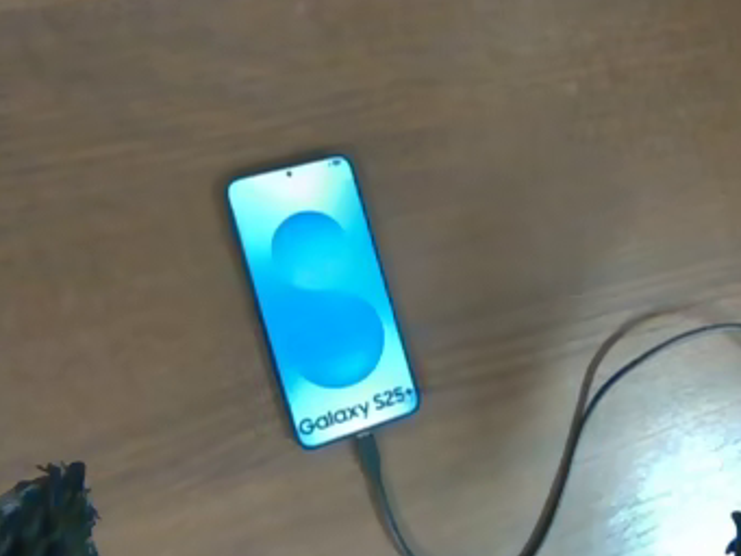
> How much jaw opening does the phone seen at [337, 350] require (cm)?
7.3 centimetres
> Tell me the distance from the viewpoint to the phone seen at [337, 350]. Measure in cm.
40.5 centimetres
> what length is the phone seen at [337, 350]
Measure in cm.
15.7 centimetres
